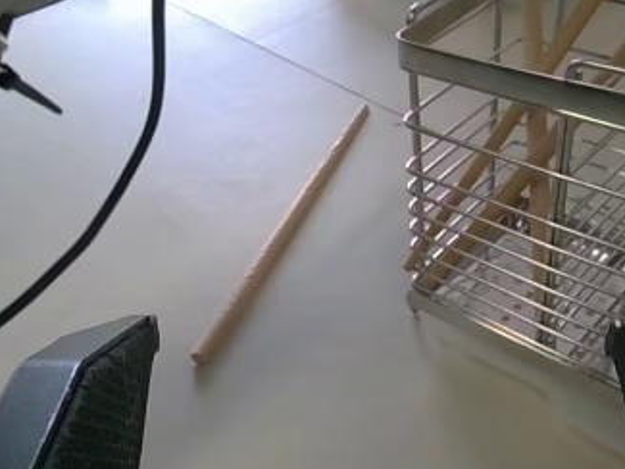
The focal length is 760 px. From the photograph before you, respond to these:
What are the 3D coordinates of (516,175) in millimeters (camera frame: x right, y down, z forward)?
(79, -22, 301)

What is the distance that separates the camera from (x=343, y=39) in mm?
613

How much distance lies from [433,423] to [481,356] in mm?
43

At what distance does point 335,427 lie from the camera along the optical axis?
0.31m

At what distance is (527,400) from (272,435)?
0.348ft

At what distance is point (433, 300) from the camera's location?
34.0cm

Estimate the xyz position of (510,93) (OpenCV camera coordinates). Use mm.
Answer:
(59, -42, 233)

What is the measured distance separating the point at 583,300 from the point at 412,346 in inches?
3.01

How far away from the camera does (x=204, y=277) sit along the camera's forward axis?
15.56 inches

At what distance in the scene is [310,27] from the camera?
2.087ft

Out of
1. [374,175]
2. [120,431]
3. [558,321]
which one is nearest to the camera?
[120,431]

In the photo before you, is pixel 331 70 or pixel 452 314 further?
pixel 331 70

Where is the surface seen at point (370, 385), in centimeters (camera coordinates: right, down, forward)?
(2.5, 6.6, 32.8)

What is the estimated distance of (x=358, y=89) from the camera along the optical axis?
0.54 metres

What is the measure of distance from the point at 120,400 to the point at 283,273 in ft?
1.01

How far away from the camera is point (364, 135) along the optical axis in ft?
1.61

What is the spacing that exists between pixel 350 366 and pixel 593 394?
101 millimetres

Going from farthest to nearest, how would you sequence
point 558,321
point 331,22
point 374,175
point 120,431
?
point 331,22 → point 374,175 → point 558,321 → point 120,431

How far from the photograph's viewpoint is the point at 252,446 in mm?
307

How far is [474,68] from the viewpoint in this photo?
237 mm

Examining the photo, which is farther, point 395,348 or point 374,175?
point 374,175

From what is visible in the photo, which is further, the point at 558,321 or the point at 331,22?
the point at 331,22

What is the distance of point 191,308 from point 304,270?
62mm
